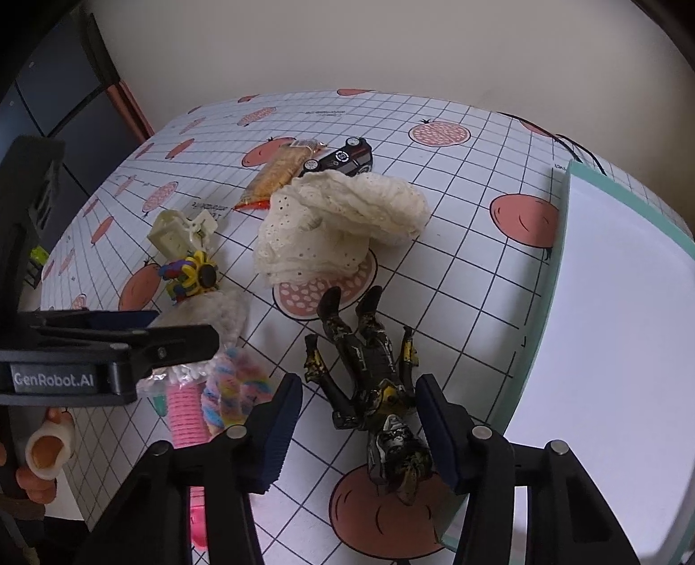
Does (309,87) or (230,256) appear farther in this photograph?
(309,87)

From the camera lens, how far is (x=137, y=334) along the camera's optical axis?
0.09 m

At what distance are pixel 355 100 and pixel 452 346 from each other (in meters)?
0.38

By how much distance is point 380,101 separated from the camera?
33.4 cm

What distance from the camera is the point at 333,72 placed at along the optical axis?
44.0cm

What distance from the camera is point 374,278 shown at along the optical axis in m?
0.17

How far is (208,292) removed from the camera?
0.17 metres

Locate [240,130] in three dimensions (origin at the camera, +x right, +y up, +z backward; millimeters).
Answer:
(-174, 252, -377)

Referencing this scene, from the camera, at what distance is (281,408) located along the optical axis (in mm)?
84

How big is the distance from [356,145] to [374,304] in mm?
142

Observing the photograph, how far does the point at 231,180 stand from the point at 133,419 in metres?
0.26

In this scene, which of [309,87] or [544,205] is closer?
[544,205]

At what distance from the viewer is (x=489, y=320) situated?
143mm

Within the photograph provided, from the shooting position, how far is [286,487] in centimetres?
11.4

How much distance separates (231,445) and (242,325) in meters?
0.11

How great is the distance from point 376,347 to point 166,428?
15.8 cm

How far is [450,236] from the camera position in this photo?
0.18 metres

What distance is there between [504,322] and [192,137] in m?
0.61

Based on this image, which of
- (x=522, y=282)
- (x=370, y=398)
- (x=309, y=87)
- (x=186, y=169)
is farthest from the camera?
(x=309, y=87)

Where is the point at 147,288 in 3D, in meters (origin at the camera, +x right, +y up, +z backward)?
(-0.197, -0.001, -0.219)

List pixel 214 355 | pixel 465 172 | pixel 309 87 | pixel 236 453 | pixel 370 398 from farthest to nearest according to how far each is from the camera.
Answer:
1. pixel 309 87
2. pixel 465 172
3. pixel 214 355
4. pixel 370 398
5. pixel 236 453

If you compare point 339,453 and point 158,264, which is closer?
point 339,453

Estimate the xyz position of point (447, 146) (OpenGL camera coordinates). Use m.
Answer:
(0.099, 0.142, -0.244)
